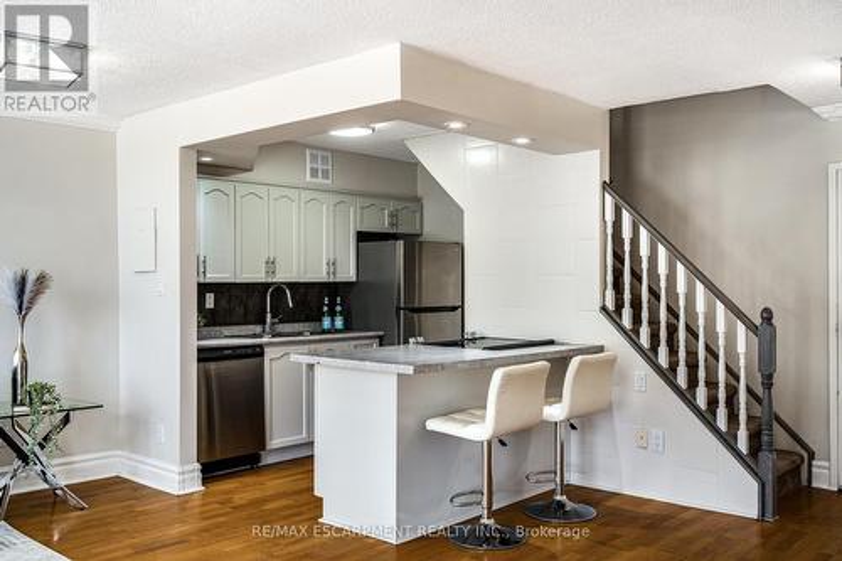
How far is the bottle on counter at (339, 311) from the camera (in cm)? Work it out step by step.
Edge pixels: (339, 296), (339, 331)
Physical span ≈ 29.9 cm
Span in pixels = 331 - 296 = 35 px
Focal length ≈ 770 px
Distance from the camera = focal length × physical span / span in pixels = 770 × 29.9 / 35 = 657.8 cm
